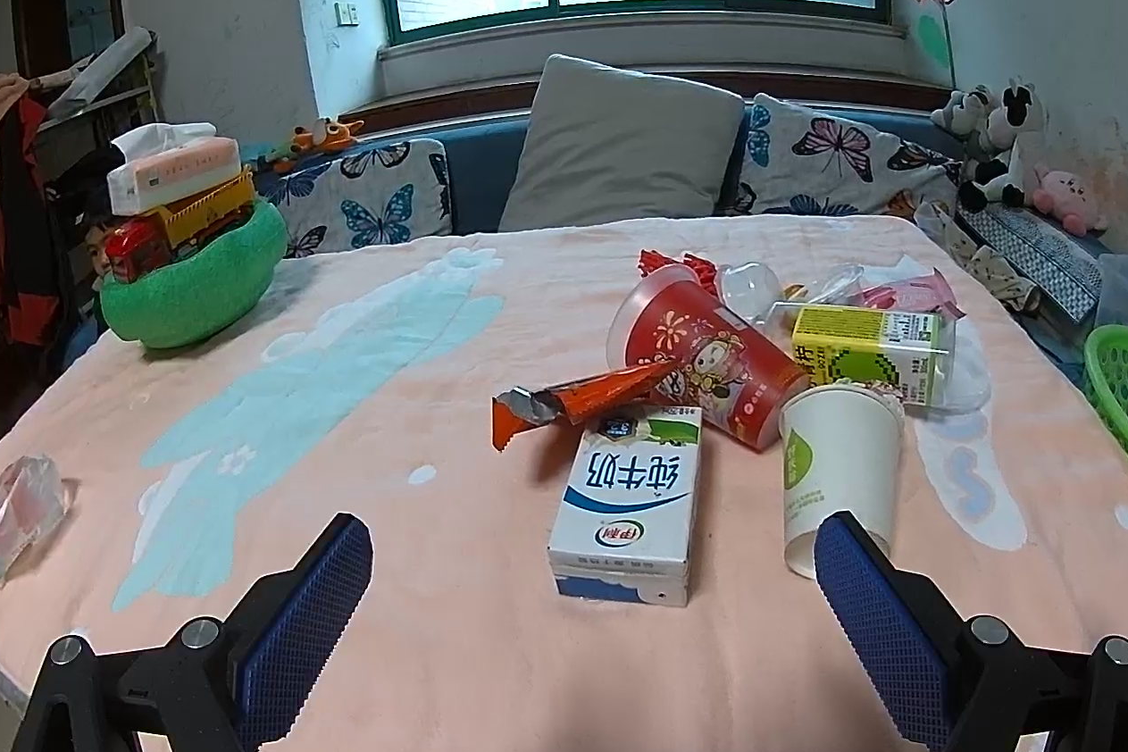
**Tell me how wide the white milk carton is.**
2.5 in

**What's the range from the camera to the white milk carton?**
9.4 in

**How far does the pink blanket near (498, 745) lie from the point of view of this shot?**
7.5 in

